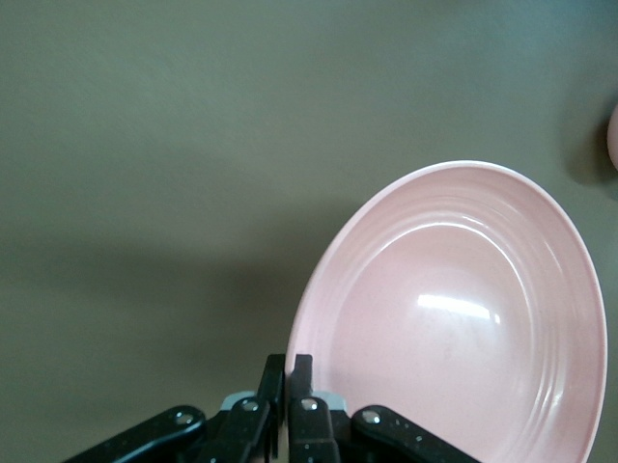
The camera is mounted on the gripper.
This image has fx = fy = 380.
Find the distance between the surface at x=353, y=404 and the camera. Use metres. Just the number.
0.169
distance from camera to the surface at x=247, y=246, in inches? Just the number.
11.3
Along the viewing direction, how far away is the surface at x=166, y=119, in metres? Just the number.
0.255
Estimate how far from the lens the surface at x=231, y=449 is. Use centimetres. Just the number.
9.0
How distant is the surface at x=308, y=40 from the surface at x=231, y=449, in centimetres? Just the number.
27.6
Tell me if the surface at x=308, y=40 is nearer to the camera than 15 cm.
No.
